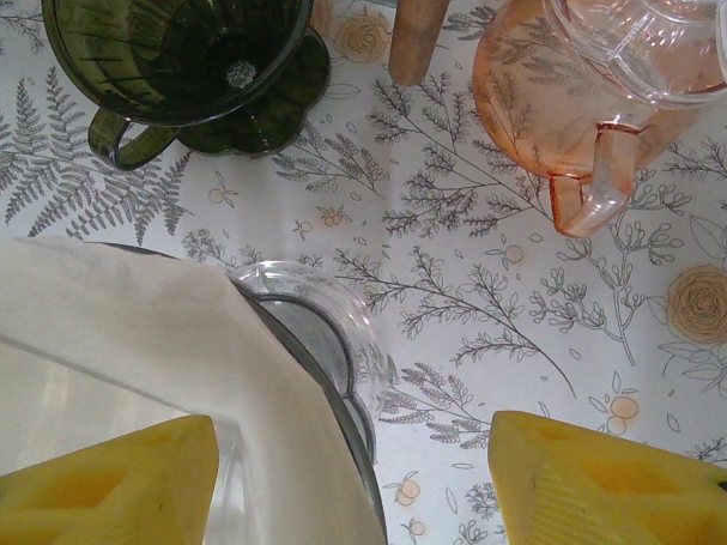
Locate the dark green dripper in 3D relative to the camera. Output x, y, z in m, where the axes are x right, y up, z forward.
(-0.083, 0.106, 0.228)
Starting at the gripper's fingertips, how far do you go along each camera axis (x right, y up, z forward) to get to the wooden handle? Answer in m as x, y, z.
(0.028, 0.126, 0.087)
